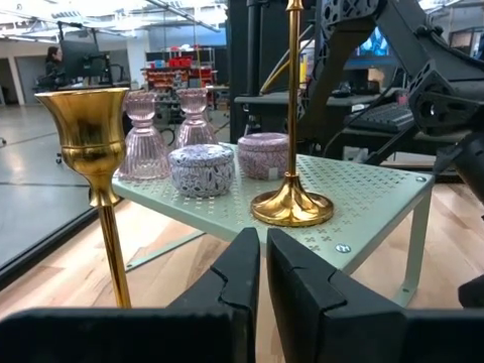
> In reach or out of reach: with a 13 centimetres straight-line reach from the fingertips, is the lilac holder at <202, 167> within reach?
no
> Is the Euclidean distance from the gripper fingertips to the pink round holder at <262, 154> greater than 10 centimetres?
yes
